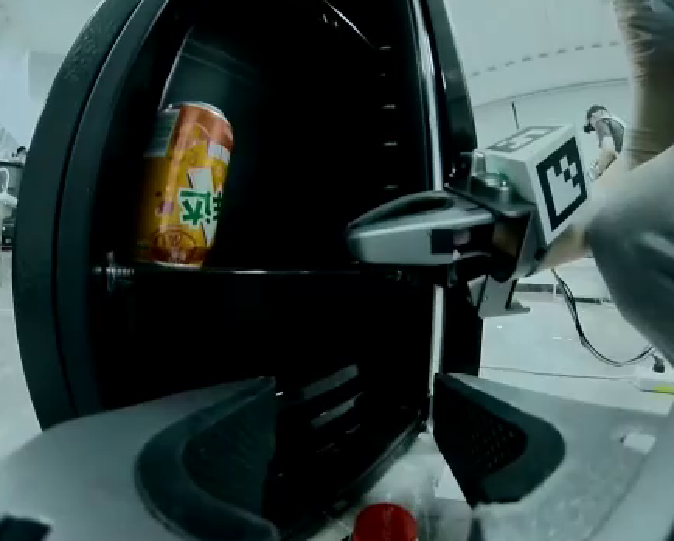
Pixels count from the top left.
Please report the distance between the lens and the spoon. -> No spoon in view, so I can't say.
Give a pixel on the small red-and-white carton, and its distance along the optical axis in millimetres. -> I don't see the small red-and-white carton anywhere in the frame.
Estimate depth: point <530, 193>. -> 140 millimetres
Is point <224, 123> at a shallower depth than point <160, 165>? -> No
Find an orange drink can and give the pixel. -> <187, 187>
